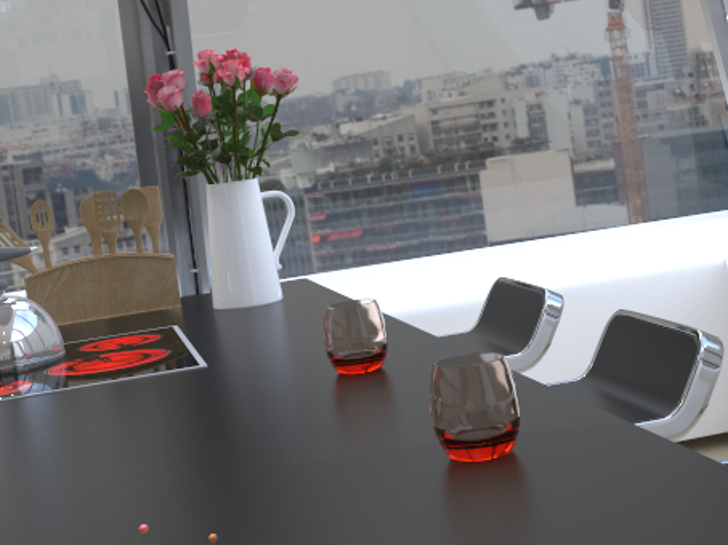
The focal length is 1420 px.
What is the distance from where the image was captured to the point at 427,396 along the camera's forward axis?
1.92 m

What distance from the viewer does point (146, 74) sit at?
447 centimetres

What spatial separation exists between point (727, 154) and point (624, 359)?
3.05 metres

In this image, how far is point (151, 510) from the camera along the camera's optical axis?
4.98ft

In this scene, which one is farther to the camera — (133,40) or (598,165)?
(598,165)

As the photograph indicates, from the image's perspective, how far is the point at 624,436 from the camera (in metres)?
1.55

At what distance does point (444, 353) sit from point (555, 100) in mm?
2874

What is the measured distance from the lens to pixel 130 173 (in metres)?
4.71

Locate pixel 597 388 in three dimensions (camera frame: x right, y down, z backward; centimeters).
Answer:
(39, 19, -238)

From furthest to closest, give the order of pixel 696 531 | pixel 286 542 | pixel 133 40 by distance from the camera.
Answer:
pixel 133 40
pixel 286 542
pixel 696 531

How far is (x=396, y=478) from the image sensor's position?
1506 mm

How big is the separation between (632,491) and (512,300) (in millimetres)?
1700

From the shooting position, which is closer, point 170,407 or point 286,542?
point 286,542

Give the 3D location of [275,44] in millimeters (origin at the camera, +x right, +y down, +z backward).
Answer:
(-294, -754, -4664)

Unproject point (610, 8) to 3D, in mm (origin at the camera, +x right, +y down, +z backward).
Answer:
(862, -922, -4899)

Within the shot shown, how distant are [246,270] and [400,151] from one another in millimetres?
1771

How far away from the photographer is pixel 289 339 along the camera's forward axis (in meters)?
2.65

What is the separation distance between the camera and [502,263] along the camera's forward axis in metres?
4.82

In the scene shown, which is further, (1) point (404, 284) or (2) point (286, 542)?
(1) point (404, 284)

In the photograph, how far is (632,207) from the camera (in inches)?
205

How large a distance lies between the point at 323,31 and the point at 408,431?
3.13m

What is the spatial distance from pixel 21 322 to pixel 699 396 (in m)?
1.34

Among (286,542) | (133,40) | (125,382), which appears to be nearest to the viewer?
(286,542)
